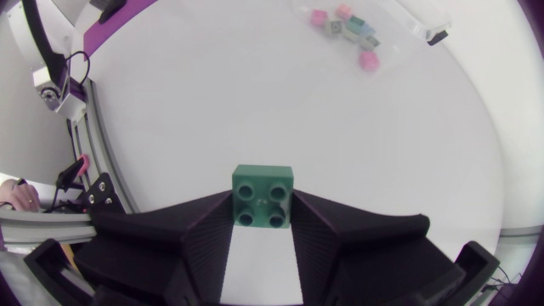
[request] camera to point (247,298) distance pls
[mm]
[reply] Approximately 222 mm.
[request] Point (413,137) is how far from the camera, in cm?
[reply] 27.9 cm from the camera.
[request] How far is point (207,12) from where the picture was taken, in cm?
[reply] Looks like 36.4 cm.
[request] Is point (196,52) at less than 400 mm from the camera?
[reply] yes
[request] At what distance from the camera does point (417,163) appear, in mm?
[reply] Approximately 267 mm.
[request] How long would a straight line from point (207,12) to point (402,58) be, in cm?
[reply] It's about 46.2 cm.
